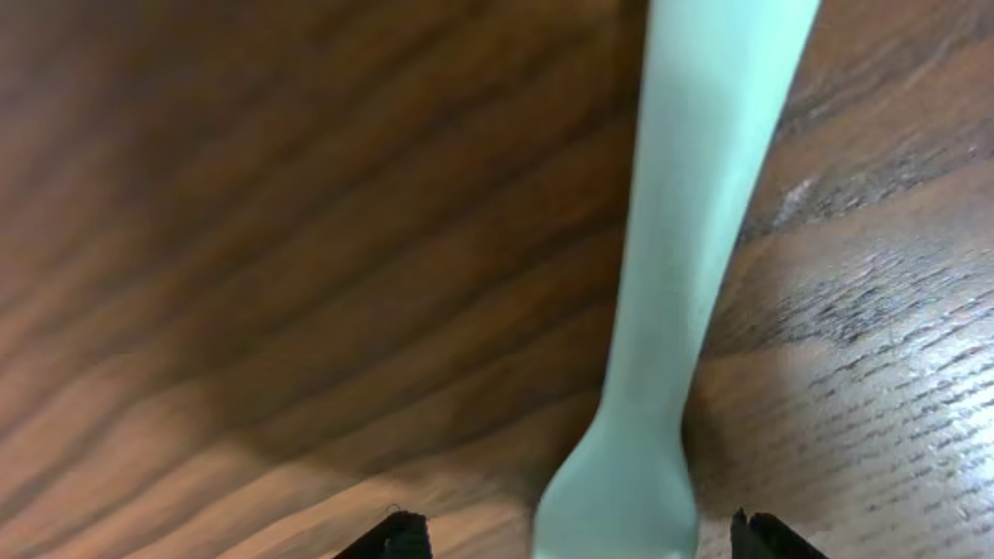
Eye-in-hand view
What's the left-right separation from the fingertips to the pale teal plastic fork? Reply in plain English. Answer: 0.8 cm right, more or less.
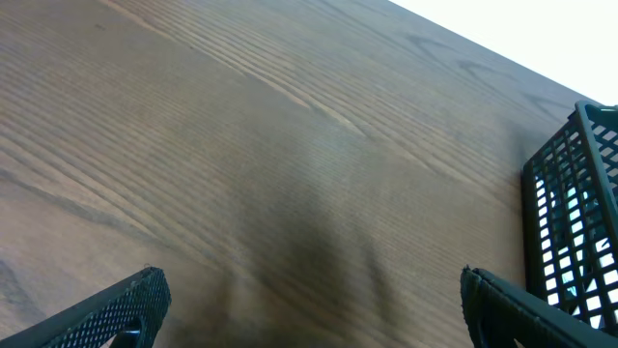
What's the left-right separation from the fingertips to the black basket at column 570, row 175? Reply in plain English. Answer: 22.0 cm right, more or less.
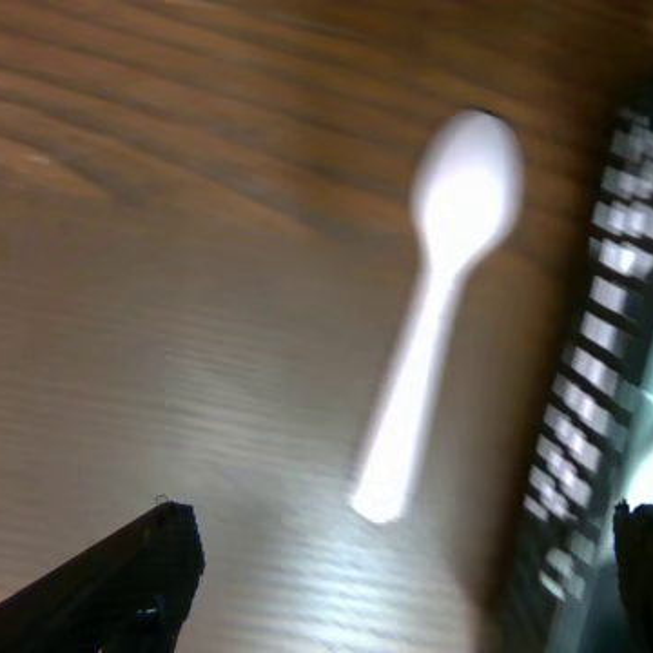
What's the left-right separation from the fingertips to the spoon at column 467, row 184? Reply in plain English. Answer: 2.4 cm right, more or less.
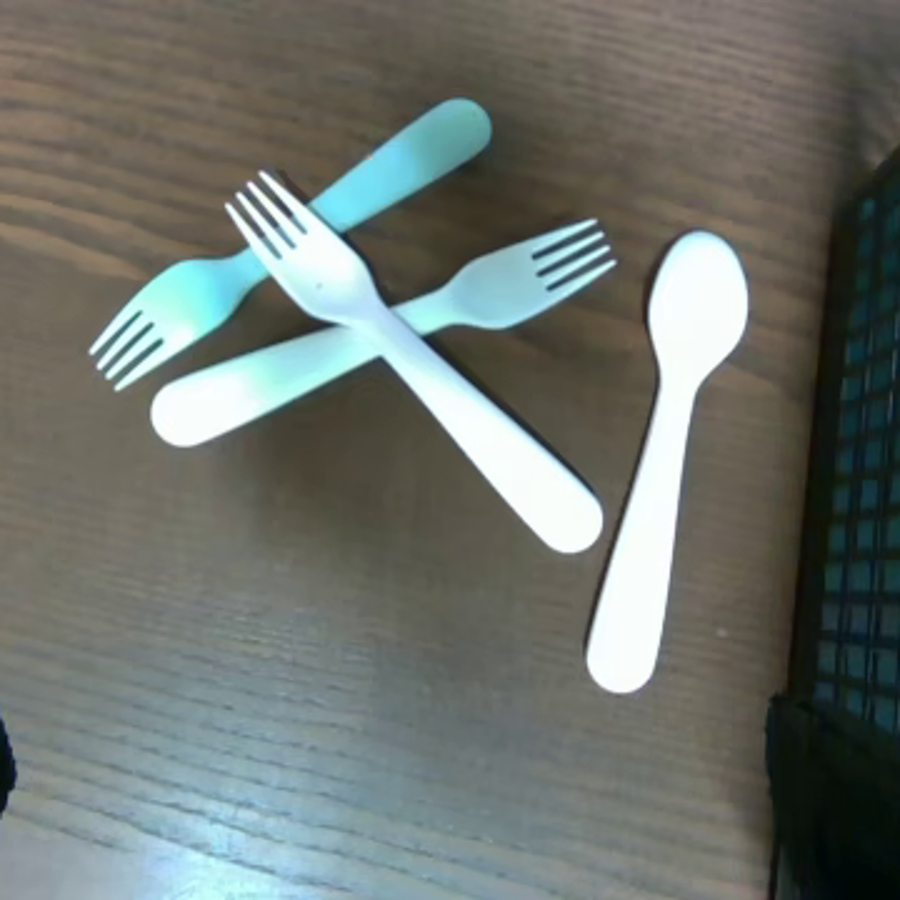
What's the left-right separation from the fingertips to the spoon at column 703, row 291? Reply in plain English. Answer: 11.3 cm right, more or less.
